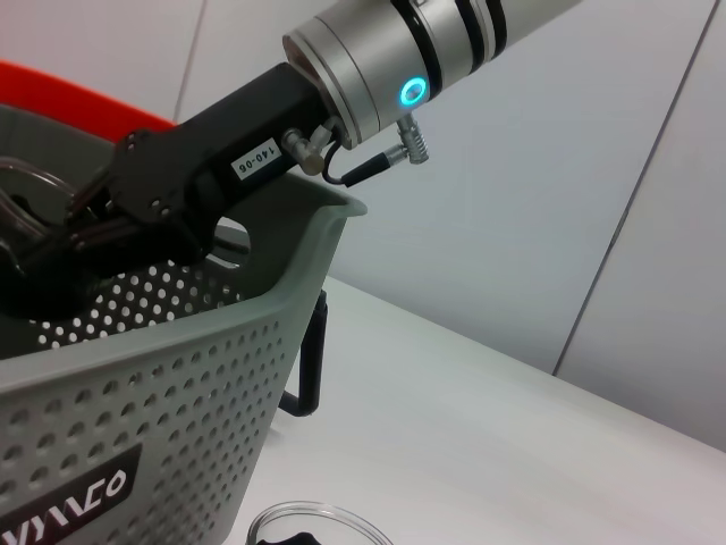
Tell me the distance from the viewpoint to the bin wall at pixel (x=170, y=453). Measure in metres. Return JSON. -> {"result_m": 0.246}
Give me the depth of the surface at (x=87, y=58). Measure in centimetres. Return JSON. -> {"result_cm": 67.9}
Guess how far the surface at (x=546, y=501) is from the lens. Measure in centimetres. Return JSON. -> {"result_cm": 54.1}
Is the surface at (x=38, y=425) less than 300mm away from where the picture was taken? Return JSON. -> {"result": true}
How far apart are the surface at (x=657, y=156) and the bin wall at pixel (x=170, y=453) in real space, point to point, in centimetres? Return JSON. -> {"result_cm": 76.2}
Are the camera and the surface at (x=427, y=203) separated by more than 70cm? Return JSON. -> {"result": true}
